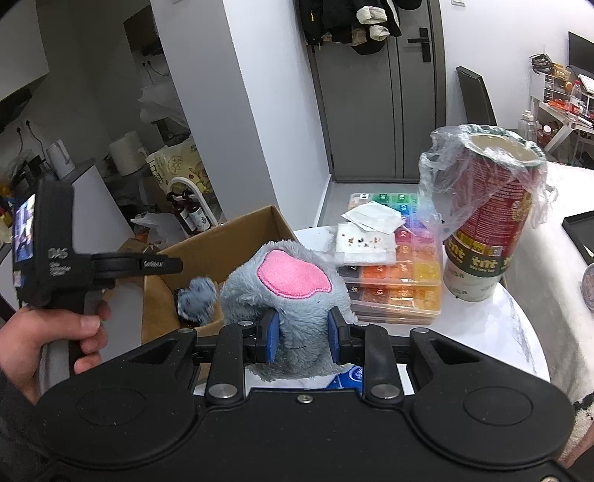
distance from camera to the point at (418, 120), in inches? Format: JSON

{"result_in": 58.8}

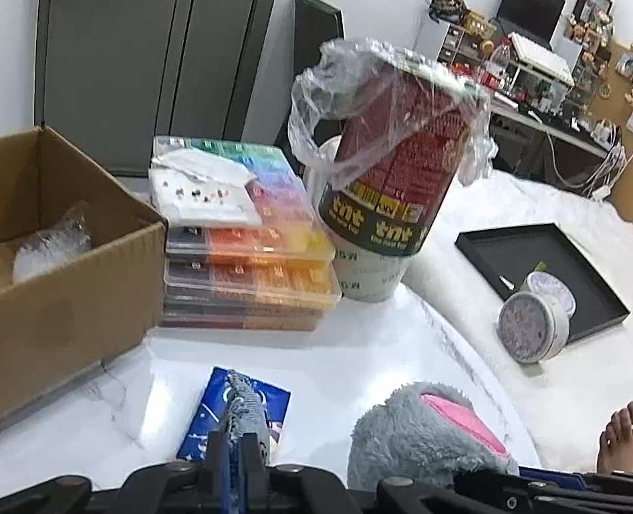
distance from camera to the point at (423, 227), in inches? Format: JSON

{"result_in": 16.2}

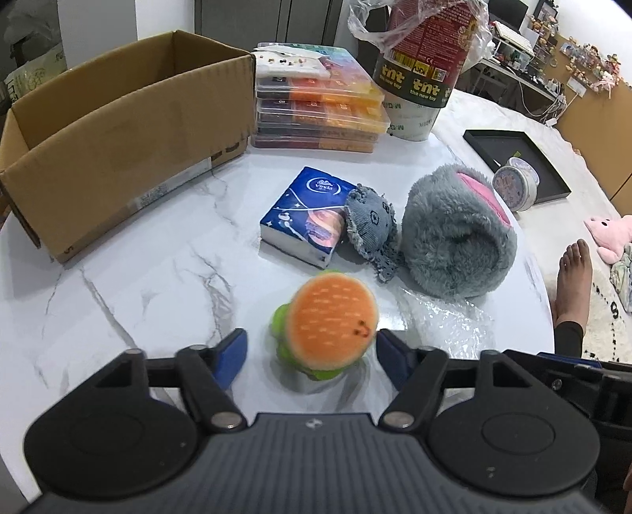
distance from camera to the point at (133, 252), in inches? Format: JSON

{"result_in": 7.4}

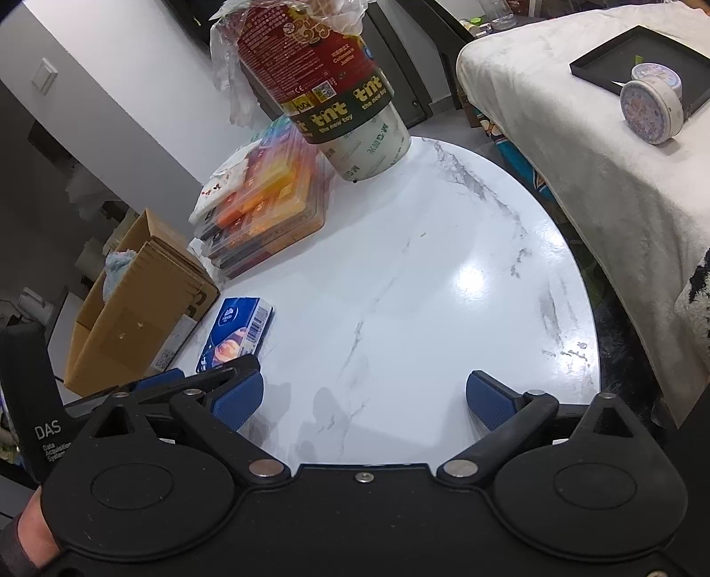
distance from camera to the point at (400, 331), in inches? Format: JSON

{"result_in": 7.7}

